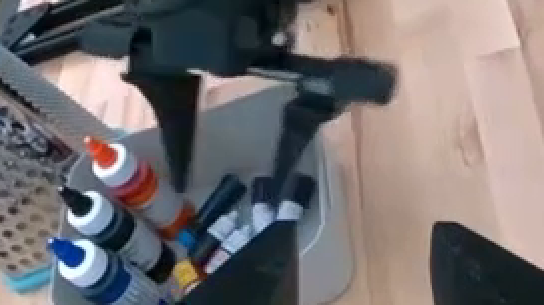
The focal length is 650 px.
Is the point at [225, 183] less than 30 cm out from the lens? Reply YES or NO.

NO.

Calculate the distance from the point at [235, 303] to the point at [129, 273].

38.6 cm.

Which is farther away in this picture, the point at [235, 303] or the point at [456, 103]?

The point at [456, 103].

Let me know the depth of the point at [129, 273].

44.4 cm.

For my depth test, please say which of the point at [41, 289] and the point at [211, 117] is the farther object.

The point at [41, 289].

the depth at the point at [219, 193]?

51.0 cm.

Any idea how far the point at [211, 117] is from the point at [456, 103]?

18.5 cm.

